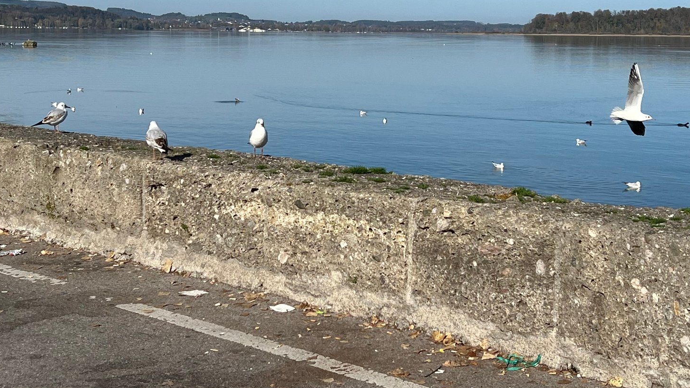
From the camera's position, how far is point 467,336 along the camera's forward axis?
5.15 metres

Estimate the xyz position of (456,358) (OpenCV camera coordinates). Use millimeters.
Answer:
(619, 915, 4962)

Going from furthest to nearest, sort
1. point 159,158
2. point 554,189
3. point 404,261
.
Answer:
1. point 554,189
2. point 159,158
3. point 404,261

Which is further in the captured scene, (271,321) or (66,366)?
(271,321)

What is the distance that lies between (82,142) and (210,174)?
184 cm

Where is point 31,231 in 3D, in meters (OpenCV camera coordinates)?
(-2.66, 0.32, 7.49)

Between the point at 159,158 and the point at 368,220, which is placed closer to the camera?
the point at 368,220

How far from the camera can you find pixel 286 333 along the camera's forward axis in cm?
532

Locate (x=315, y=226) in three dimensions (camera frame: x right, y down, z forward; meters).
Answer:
(-0.19, 0.21, 5.76)

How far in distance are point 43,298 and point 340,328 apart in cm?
204

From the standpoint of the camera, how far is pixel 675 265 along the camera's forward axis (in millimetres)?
4362

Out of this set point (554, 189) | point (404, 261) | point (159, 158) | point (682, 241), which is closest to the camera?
point (682, 241)

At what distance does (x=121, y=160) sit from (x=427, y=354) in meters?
3.05

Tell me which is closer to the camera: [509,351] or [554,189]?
[509,351]

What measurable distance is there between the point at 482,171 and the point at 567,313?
18.7 meters

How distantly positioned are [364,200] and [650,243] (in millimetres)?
1776

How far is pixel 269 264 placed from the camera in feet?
19.8

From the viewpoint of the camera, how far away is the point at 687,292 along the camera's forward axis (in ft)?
14.2

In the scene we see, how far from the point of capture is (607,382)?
4625 mm

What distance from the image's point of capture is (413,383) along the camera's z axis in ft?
15.1

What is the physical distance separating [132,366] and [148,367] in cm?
9

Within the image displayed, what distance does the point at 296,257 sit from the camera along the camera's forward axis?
5872mm

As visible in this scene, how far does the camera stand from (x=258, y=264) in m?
6.09
